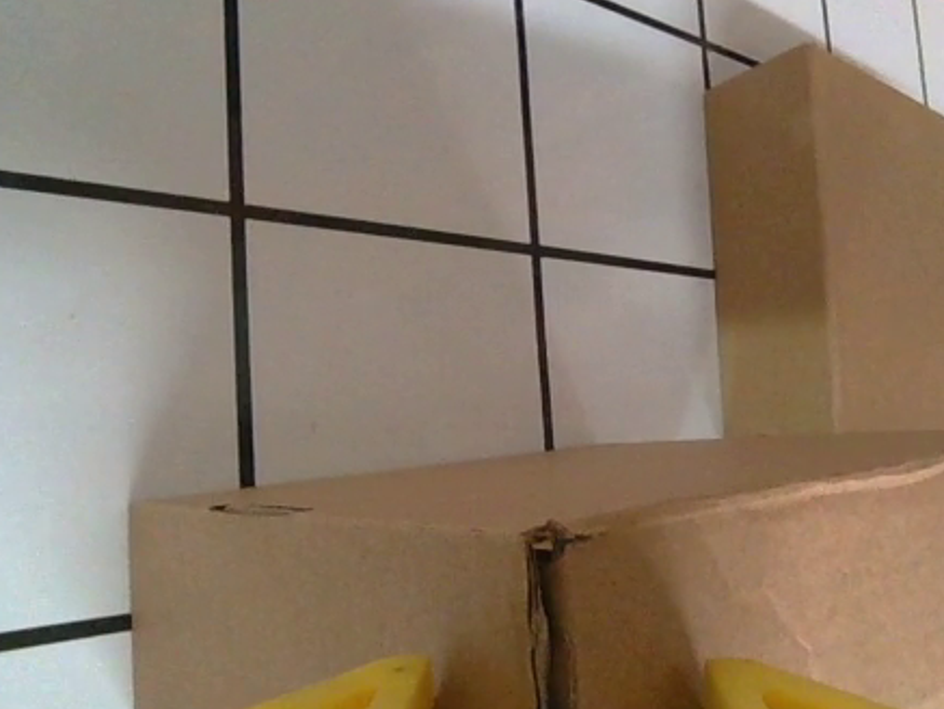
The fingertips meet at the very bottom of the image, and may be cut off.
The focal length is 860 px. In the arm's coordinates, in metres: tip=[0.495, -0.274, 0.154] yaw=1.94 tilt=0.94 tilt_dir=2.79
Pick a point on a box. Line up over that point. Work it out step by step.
Box: pixel (854, 219)
Spot straight below the gripper: (564, 698)
Gap right in the image ≈ 0.220 m
Gap up in the image ≈ 0.139 m
Image right, in the arm's axes = (cos(yaw), sin(yaw)) = (cos(1.94), sin(1.94)) = (-0.361, 0.933)
Image up, in the arm's axes = (-sin(yaw), cos(yaw)) = (-0.933, -0.361)
Move = gap right × image right + gap up × image up = 0.220 × (-0.361, 0.933) + 0.139 × (-0.933, -0.361) = (-0.209, 0.155) m
New position = tip + move = (0.495, -0.274) + (-0.209, 0.155) = (0.286, -0.119) m
Length of the move = √((-0.209)² + 0.155²) = 0.260 m
Already lined up (within 0.02 m)? 0.260 ≥ 0.02, so no
